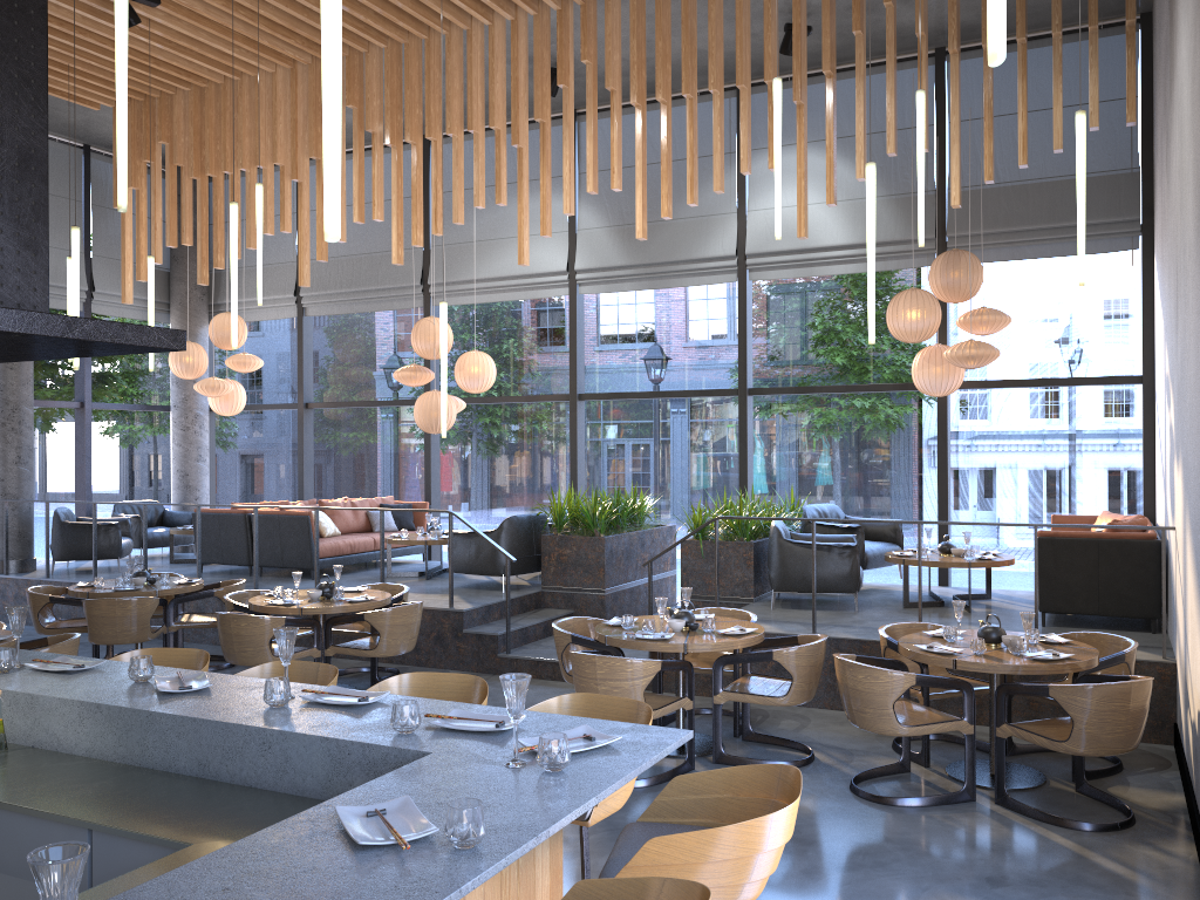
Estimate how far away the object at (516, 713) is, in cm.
266.7
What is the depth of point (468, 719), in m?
3.035
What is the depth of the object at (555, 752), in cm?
262.0
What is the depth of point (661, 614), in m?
6.465
